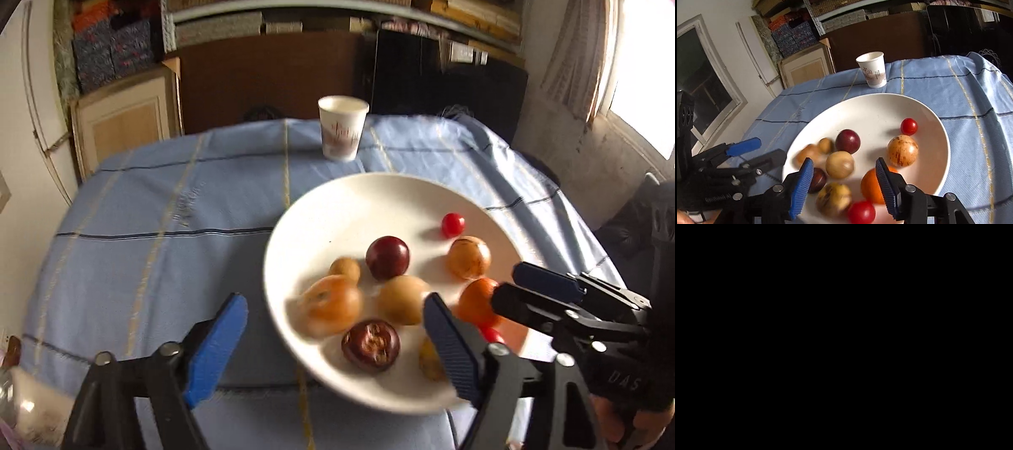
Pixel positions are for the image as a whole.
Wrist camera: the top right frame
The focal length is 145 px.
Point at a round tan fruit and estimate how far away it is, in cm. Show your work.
Location: (839, 164)
Edges: (824, 165), (854, 165)
Size in pixels = 854 - 824 = 30 px
True size ~ 4.0 cm
Distance = focal length * true size / size in pixels = 145 * 4.0 / 30 = 19.3 cm
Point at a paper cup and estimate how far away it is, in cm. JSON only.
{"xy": [873, 70], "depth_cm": 33.5}
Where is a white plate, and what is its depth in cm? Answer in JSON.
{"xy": [879, 114], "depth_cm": 27.4}
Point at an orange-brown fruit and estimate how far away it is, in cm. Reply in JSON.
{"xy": [809, 151], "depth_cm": 22.4}
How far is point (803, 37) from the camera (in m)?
1.237
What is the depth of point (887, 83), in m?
0.363
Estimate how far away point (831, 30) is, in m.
1.091
